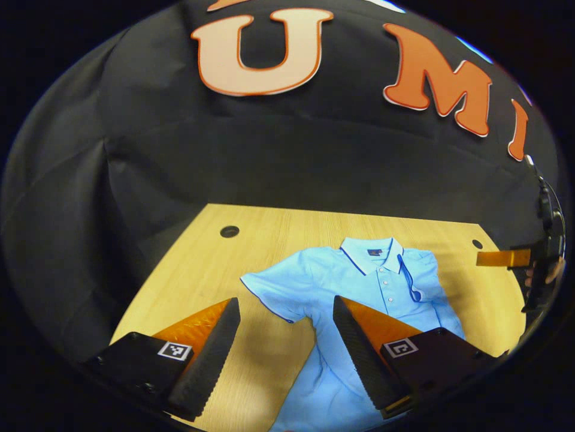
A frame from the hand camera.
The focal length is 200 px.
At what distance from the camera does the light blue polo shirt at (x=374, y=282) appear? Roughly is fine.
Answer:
Estimated at 14 in.
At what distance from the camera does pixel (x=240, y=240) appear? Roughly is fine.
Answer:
Estimated at 20 in.
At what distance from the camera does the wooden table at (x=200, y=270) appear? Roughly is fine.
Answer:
Estimated at 16 in.
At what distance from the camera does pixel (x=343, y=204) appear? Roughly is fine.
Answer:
Estimated at 23 in.
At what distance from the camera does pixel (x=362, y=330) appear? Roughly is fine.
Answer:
Estimated at 4 in.
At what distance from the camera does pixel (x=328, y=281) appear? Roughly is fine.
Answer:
Estimated at 15 in.
